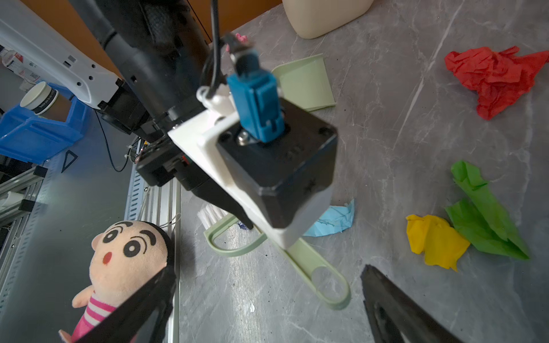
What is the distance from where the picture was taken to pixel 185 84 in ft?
0.37

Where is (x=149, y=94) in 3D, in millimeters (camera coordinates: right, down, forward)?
(-70, -39, 114)

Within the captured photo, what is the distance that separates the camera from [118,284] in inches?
10.36

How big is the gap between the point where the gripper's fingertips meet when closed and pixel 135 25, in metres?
0.14

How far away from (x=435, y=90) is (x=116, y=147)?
72.0cm

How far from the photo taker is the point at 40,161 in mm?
624

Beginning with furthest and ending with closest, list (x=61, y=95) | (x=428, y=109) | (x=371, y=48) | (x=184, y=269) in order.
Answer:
1. (x=61, y=95)
2. (x=371, y=48)
3. (x=184, y=269)
4. (x=428, y=109)

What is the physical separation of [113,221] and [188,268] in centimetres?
23.2

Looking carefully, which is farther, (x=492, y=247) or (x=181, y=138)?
(x=492, y=247)

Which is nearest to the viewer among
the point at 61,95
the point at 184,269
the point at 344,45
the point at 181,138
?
the point at 181,138

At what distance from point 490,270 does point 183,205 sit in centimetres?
43.6

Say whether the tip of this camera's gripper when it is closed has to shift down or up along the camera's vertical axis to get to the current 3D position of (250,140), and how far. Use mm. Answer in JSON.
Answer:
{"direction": "up", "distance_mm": 58}

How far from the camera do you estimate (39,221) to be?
0.52m

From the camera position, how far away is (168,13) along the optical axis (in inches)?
4.07

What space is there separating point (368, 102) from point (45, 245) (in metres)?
0.78

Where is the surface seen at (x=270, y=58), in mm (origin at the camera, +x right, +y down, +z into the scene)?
(7, -238, 459)

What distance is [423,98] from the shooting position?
0.983 feet

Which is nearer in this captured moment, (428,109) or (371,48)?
(428,109)

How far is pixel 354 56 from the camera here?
1.236 ft

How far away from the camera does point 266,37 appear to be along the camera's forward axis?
0.50 metres

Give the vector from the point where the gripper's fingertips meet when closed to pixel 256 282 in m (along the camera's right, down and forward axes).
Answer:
(-0.016, 0.106, 0.182)

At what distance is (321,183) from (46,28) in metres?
0.41

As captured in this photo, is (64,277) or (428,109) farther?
(64,277)

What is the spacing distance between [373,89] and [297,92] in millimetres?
136

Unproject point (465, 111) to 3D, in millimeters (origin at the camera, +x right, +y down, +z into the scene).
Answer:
(280, -72, 272)

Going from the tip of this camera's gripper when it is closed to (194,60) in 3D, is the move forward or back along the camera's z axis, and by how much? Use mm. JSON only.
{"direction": "forward", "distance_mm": 21}

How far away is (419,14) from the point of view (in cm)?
36.5
